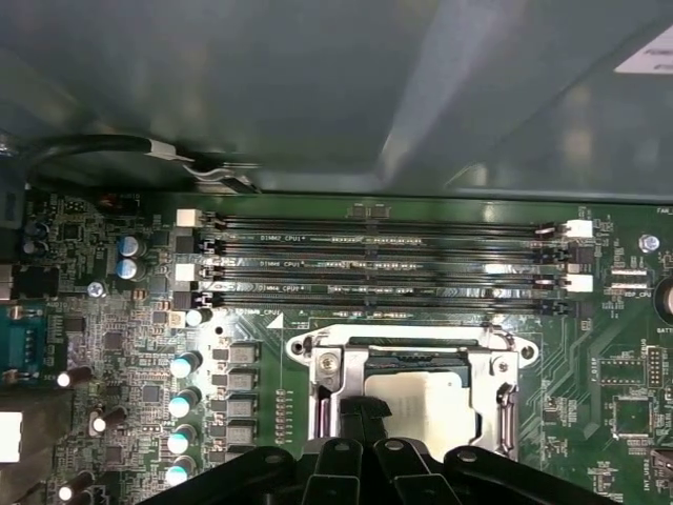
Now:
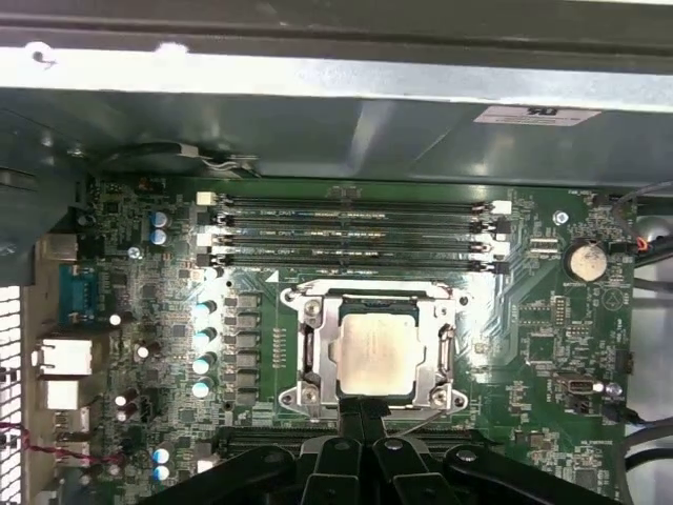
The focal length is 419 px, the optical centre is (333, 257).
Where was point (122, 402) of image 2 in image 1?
[67, 495]
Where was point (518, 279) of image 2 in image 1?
[598, 323]
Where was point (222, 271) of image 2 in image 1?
[210, 314]
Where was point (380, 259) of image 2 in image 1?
[416, 298]
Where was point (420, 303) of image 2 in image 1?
[471, 356]
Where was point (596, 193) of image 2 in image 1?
out of view
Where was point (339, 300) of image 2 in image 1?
[363, 353]
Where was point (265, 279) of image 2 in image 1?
[266, 324]
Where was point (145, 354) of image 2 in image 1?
[102, 426]
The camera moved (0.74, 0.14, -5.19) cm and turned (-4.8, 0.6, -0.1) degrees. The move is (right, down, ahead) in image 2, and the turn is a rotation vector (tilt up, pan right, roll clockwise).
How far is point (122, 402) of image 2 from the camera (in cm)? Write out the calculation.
Same point in image 1: (67, 495)
Lens distortion: small
With the camera's turn undone = (67, 495) rotated by (4.8, -0.6, 0.1) degrees = (72, 452)
Disparity in x = 72 - 122 = -50 px
Pixels from centre = 72 - 333 = -261 px
Depth = (focal length * move right - pixels from centre * move ahead) / disparity = (419 * 0.74 - (-261) * (-5.19)) / (-50) = (310.06 - 1354.59) / (-50) = -1044.53 / (-50) = 20.9 cm
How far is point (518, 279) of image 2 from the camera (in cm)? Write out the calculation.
Same point in image 1: (598, 323)
Lens distortion: small
With the camera's turn undone = (598, 323) rotated by (4.8, -0.6, 0.1) degrees = (589, 288)
Disparity in x = 589 - 518 = 71 px
Pixels from centre = 589 - 333 = 256 px
Depth = (focal length * move right - pixels from centre * move ahead) / disparity = (419 * 0.74 - 256 * (-5.19)) / 71 = (310.06 - (-1328.64)) / 71 = 1638.7 / 71 = 23.1 cm
